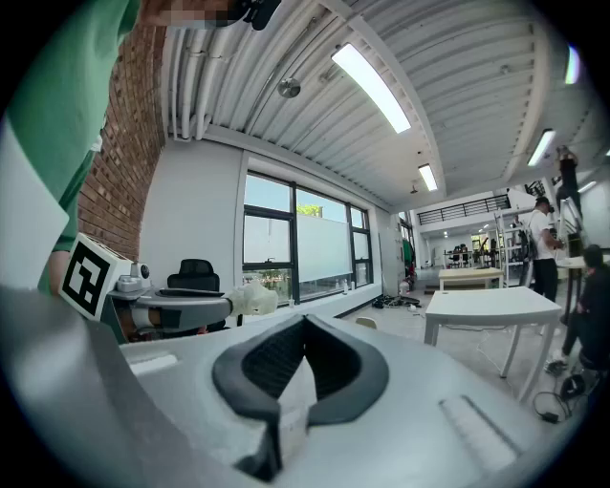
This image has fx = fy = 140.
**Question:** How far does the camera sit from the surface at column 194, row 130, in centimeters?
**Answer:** 111.6 centimeters from the camera.

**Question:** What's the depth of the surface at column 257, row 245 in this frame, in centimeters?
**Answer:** Looks like 204.9 centimeters.

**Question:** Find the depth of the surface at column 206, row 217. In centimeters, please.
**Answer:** Maybe 142.1 centimeters.

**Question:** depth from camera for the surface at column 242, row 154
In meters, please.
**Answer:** Roughly 1.736 meters from the viewpoint.

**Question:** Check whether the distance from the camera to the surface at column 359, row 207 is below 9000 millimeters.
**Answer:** Yes.

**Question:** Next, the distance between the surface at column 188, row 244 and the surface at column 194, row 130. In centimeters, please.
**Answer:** About 128.5 centimeters apart.

